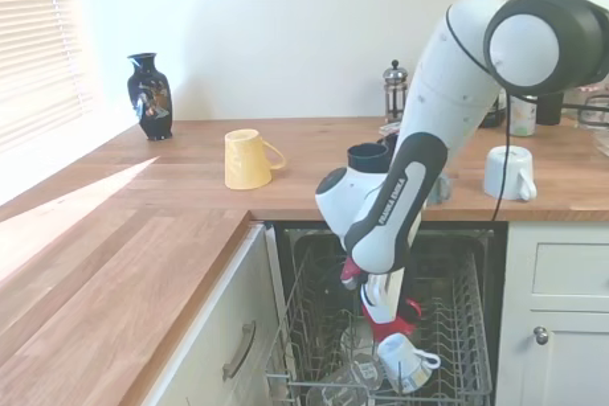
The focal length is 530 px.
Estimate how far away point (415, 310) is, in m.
1.007
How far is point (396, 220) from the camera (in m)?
0.733
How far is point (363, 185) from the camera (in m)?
0.847
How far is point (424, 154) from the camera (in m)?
0.674
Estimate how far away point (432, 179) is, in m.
0.689
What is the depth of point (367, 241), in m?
0.761
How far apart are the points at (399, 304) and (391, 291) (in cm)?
7.7
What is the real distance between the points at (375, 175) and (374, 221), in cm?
13.1
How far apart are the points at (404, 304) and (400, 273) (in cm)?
6.1
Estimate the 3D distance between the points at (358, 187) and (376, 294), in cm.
18.5
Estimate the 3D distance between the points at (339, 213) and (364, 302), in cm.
16.1
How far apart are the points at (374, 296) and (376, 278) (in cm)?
3.2
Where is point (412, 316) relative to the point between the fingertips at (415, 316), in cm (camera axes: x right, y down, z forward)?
-0.7, -0.4, -1.6
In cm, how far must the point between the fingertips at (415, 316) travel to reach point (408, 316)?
2.1
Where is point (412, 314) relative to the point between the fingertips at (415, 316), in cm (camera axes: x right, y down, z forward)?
-0.8, -1.1, -2.3
